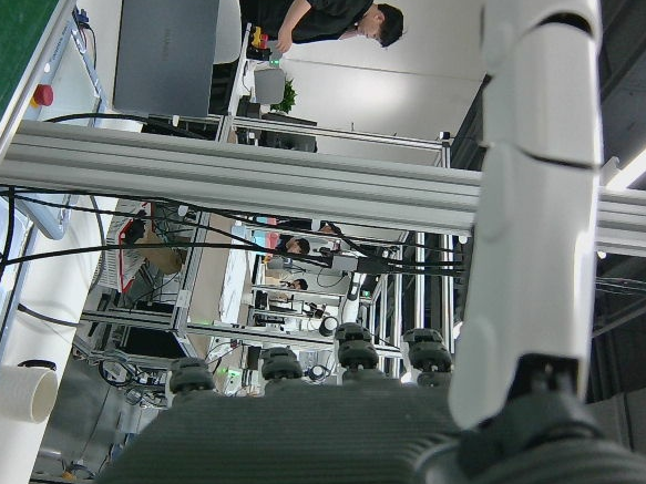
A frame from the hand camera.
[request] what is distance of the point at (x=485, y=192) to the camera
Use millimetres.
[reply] 76 mm
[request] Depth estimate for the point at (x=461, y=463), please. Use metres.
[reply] 0.071 m
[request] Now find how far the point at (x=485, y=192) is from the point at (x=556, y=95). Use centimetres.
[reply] 1.6 cm
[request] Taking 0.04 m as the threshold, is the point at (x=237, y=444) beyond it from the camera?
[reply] Yes
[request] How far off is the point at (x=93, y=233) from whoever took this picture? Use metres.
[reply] 1.138 m
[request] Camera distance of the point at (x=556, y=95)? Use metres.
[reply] 0.072 m
